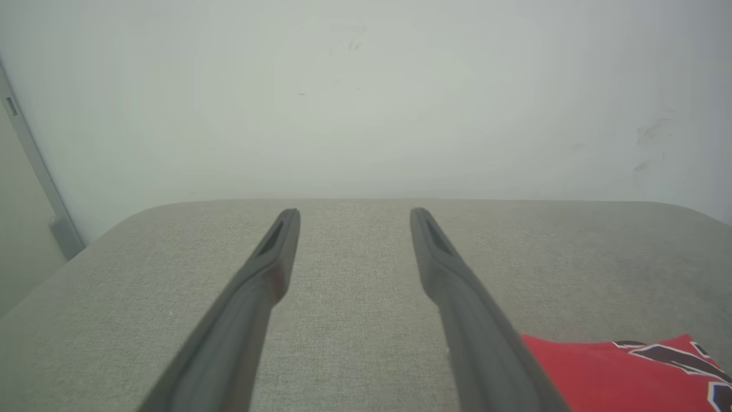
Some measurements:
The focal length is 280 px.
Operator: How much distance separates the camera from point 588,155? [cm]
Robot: I'd say 66.4 cm.
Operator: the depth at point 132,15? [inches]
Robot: Point 132,15 sits about 20.1 in away.
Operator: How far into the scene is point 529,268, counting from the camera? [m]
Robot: Roughly 0.335 m.
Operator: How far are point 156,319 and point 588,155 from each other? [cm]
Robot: ~86.7 cm
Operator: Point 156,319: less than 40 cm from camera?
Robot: Yes.
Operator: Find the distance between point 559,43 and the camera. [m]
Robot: I'd say 0.556 m.
